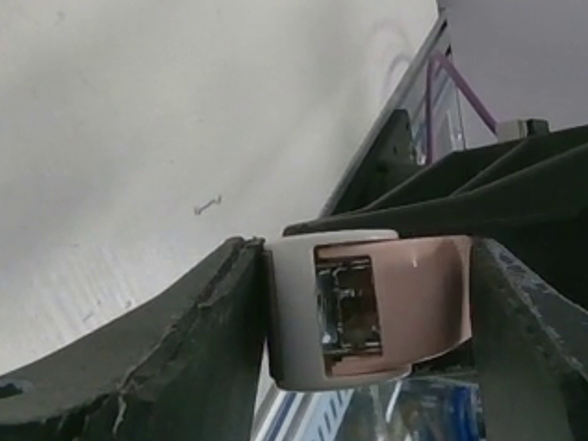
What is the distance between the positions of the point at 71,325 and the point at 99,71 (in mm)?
86

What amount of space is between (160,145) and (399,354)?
0.622 feet

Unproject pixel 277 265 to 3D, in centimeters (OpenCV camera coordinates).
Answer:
(-0.3, 0.8, 12.5)

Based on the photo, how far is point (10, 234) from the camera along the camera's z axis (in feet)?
0.734

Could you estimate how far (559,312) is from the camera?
9.8cm

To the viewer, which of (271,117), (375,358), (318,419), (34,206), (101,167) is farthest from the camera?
(318,419)

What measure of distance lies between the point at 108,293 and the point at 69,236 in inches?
1.13

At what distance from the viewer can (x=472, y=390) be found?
2.569 feet

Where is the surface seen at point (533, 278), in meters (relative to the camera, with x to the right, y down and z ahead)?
(0.038, 0.009, 0.113)

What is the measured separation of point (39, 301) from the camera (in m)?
0.235

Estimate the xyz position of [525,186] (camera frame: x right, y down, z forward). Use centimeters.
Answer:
(5.2, -0.8, 15.8)

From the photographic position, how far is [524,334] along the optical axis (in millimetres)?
94

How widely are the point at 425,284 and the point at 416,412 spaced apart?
1.798ft

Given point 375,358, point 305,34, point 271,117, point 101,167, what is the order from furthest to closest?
point 305,34, point 271,117, point 101,167, point 375,358

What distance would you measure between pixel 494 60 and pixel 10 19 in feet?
1.981

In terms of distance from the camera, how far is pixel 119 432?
0.068 meters

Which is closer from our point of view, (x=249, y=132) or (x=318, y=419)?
(x=249, y=132)

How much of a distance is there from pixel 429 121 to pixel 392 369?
55.2 centimetres

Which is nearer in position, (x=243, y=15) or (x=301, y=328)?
(x=301, y=328)

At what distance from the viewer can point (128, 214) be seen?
27.4 centimetres

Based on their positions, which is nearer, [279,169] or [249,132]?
[249,132]

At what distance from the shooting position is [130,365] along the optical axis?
8.4cm

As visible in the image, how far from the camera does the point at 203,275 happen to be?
0.394 feet
